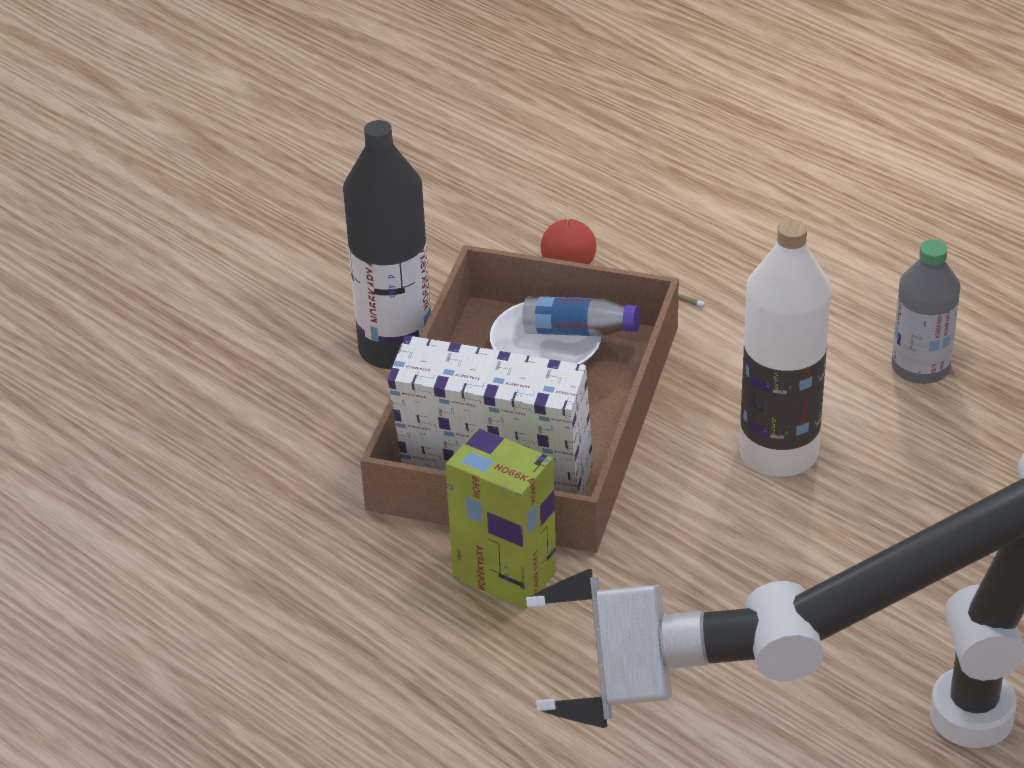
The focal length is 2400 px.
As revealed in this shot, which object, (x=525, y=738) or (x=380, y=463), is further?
(x=380, y=463)

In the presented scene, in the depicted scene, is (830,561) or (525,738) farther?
(830,561)

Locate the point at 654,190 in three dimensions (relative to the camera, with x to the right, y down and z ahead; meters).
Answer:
(0.179, -0.244, 3.019)

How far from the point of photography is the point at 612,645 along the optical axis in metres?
2.21

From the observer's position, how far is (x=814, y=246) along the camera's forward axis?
9.597 ft

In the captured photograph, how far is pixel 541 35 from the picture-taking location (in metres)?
3.29

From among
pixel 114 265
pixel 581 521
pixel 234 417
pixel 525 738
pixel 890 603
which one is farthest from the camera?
pixel 114 265

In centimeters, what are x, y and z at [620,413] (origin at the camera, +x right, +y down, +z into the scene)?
(12.2, 3.3, 270.7)

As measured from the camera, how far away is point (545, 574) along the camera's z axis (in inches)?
98.63

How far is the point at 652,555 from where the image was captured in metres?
2.54

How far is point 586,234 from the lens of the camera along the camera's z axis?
2.87 metres

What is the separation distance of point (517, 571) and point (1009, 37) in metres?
1.23

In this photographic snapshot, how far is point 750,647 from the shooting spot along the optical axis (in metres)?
2.18

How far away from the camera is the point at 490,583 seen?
2.50 metres

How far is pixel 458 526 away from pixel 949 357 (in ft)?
2.08

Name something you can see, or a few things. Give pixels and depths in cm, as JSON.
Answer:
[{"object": "bottle", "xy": [784, 357], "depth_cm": 251.2}]

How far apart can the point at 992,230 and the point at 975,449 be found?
396 millimetres

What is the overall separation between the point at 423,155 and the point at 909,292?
2.380ft
